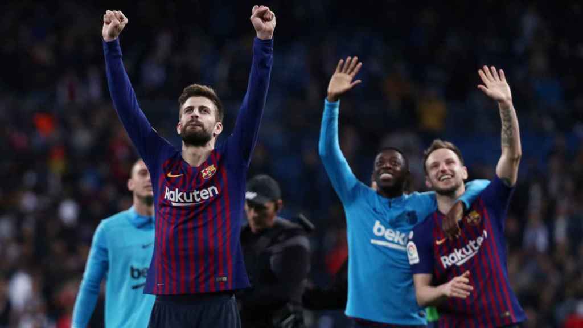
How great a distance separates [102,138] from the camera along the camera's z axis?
2675 centimetres

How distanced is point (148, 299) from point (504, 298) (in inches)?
91.9

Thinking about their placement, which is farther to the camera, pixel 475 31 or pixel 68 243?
pixel 475 31

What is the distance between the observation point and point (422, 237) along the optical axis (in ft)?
35.3

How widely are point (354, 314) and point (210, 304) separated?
8.98 feet

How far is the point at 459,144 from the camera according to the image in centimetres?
2759

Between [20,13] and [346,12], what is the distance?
641 cm

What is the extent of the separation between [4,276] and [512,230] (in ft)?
22.9

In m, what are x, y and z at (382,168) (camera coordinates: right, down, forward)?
(0.60, 0.03, 11.56)

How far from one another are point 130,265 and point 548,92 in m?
18.8

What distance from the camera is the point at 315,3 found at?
3466 cm

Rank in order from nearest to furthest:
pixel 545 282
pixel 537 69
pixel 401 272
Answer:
pixel 401 272 < pixel 545 282 < pixel 537 69

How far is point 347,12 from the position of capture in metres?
34.8

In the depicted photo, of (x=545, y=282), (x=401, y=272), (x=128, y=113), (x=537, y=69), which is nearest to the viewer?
(x=128, y=113)

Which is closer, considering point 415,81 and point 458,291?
point 458,291

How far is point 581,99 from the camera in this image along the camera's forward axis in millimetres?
27969

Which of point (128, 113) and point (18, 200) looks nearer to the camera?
point (128, 113)

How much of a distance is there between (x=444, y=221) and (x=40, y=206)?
1571cm

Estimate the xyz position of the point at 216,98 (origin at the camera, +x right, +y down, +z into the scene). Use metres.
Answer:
(-0.41, -0.35, 9.54)

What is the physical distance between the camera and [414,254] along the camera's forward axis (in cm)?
1073

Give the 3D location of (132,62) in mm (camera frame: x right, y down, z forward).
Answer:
(-2732, -1751, 30281)

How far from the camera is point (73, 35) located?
104 feet

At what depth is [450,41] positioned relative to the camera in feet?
104
